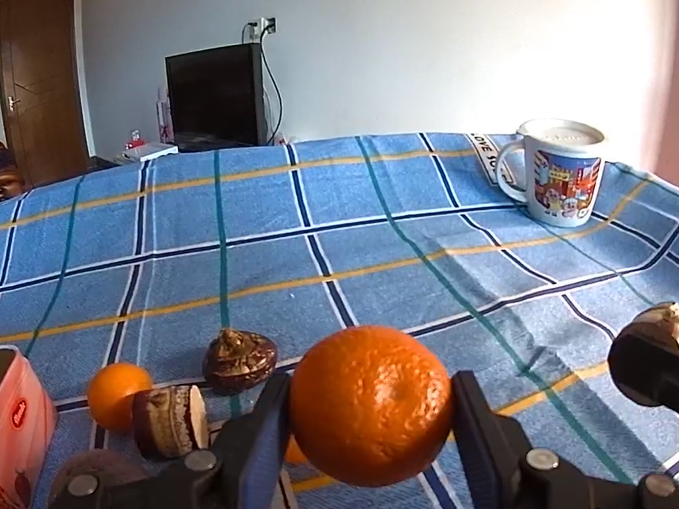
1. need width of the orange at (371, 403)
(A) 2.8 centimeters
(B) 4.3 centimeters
(B) 4.3 centimeters
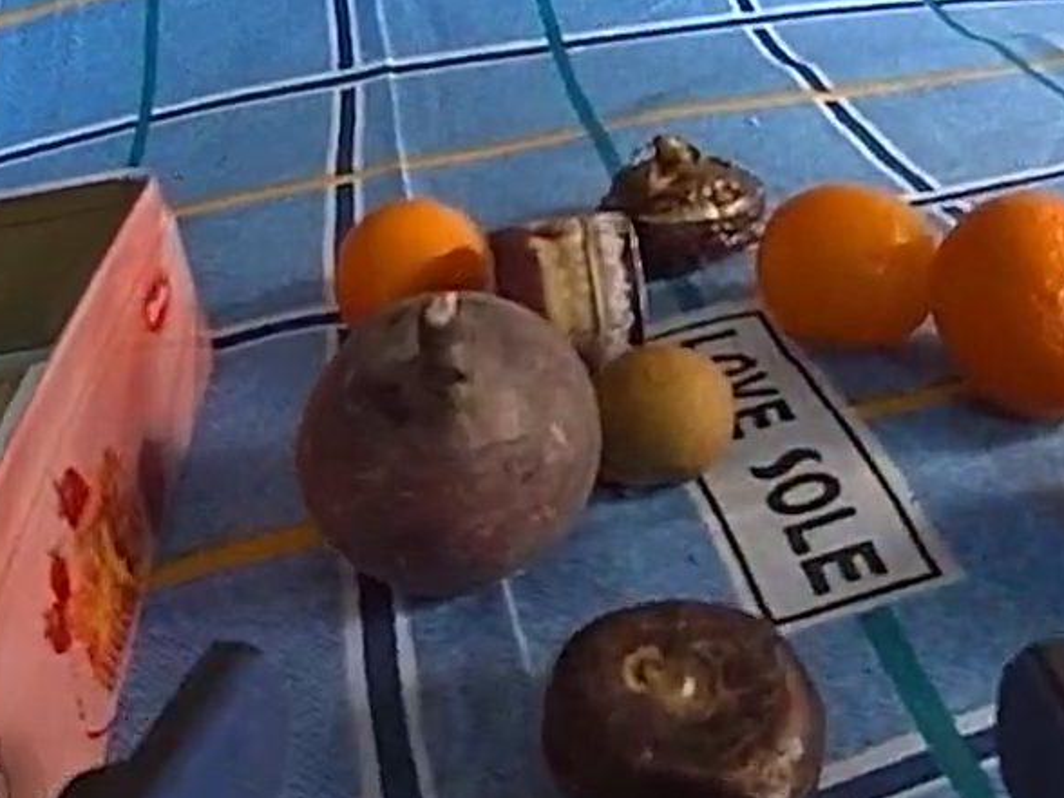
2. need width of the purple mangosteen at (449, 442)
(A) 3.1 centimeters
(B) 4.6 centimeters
(B) 4.6 centimeters
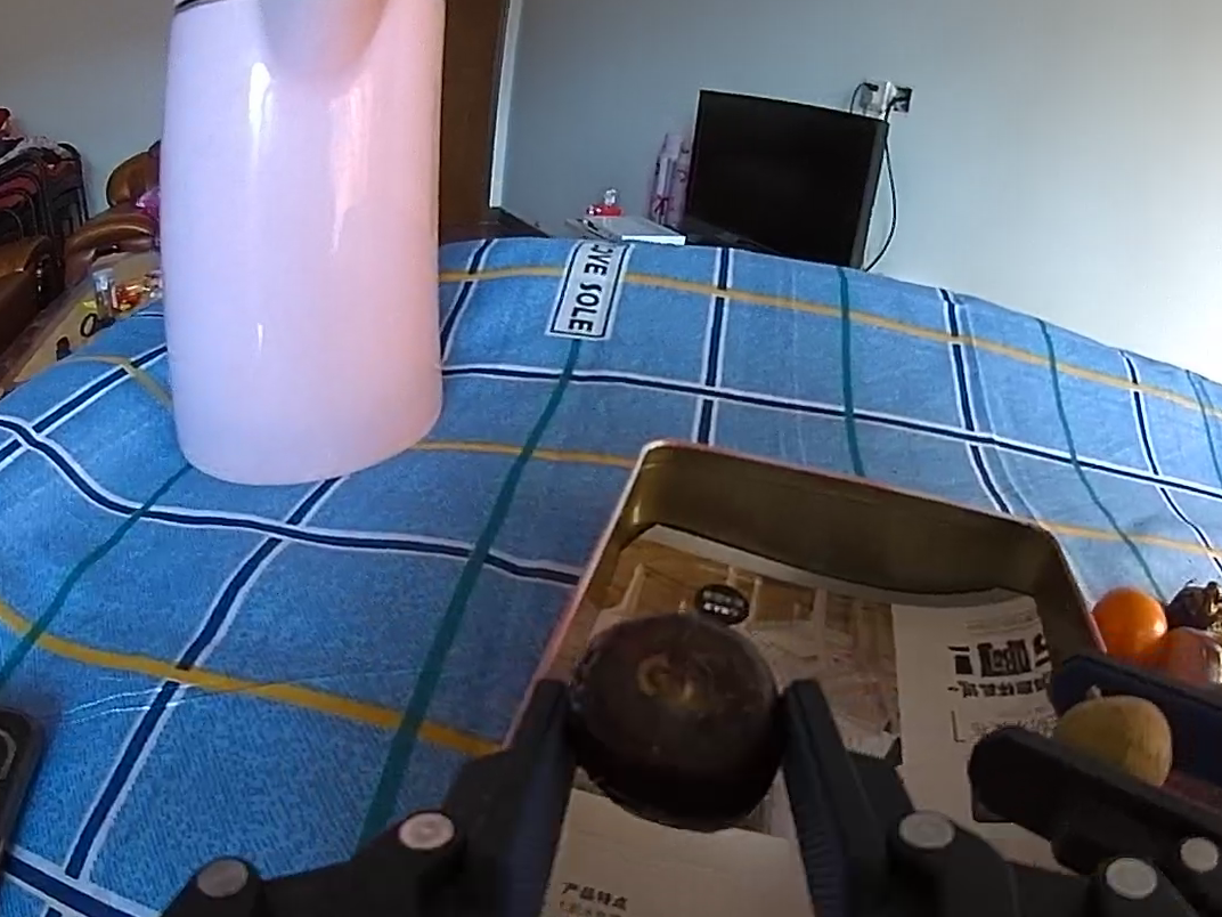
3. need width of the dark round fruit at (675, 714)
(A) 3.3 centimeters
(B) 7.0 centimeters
(A) 3.3 centimeters
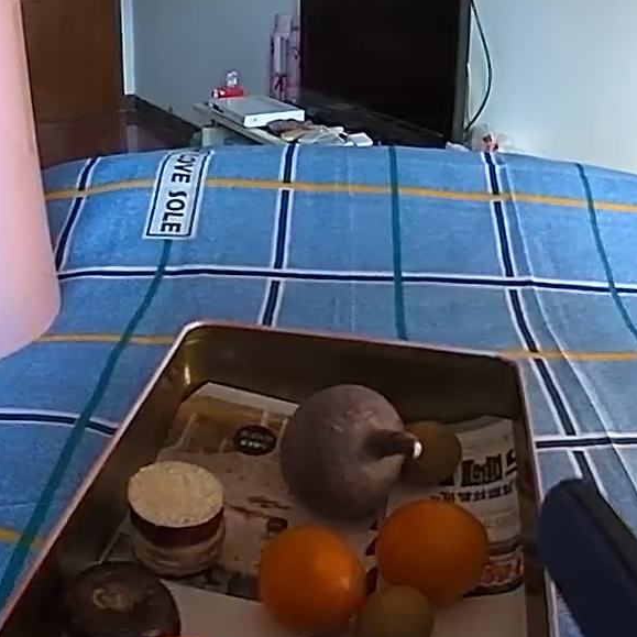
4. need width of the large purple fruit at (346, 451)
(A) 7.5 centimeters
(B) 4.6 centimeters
(B) 4.6 centimeters
